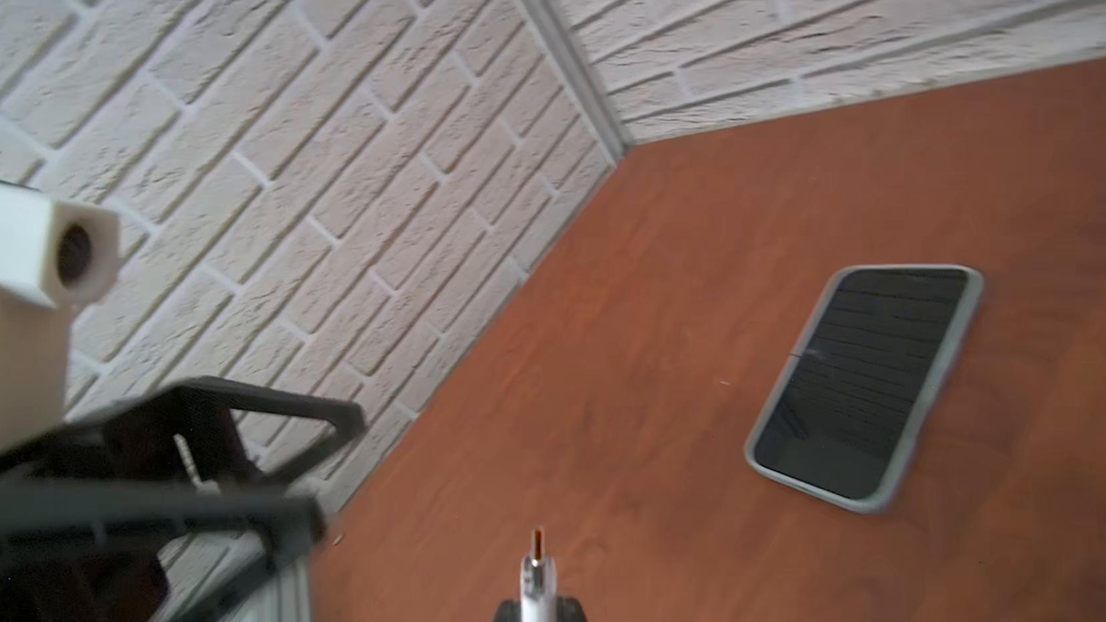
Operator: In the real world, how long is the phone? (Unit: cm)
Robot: 15.5 cm
